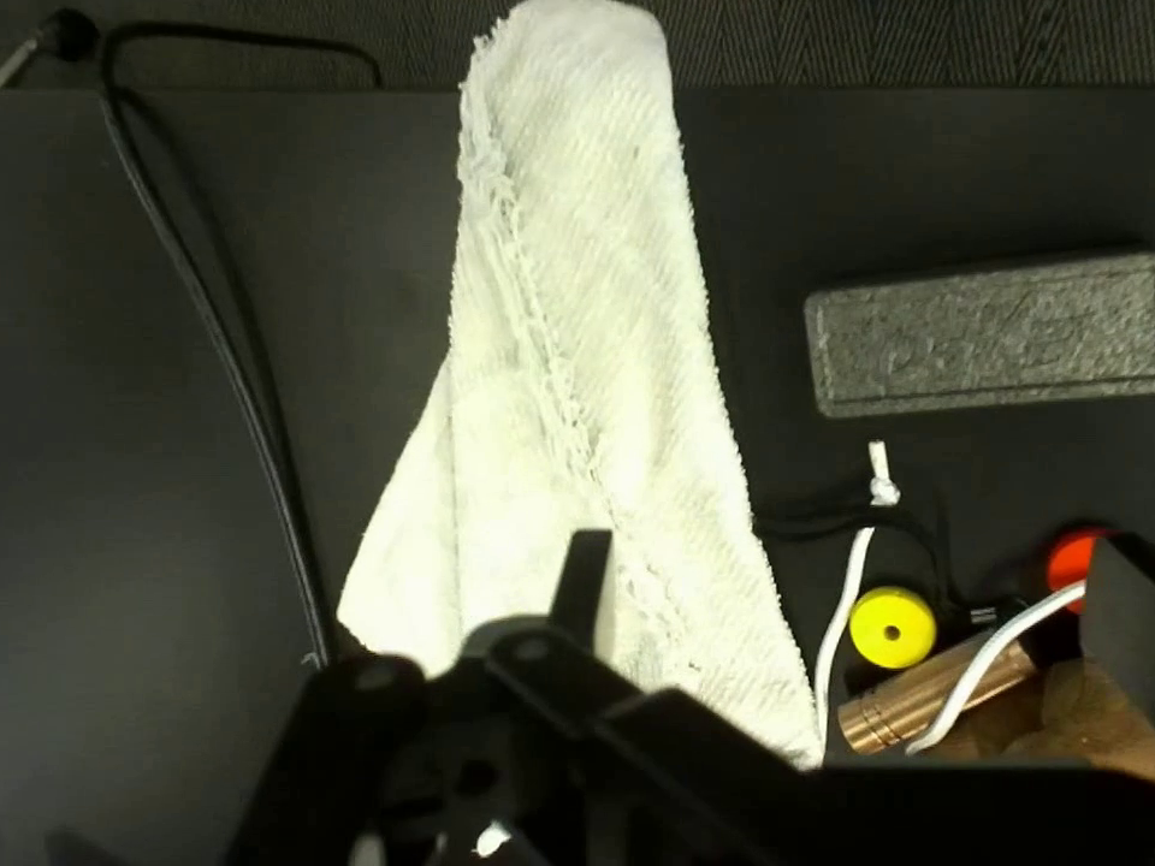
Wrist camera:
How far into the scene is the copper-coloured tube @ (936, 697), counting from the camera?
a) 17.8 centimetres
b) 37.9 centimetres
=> b)
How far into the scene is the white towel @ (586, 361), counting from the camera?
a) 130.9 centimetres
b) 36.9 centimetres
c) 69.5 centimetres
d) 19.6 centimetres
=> b)
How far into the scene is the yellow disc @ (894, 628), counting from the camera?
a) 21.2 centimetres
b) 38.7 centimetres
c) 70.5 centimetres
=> b)
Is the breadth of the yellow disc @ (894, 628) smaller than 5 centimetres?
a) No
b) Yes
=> b)
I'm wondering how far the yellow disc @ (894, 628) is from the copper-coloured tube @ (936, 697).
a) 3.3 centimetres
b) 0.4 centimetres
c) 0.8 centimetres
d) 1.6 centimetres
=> a)
